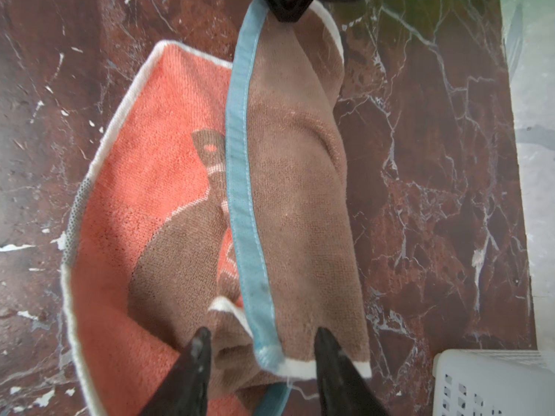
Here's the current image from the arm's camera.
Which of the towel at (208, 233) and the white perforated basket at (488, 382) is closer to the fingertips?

The towel.

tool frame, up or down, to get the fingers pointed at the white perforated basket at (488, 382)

Down.

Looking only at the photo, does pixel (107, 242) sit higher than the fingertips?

Yes.

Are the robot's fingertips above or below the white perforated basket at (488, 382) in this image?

Above.

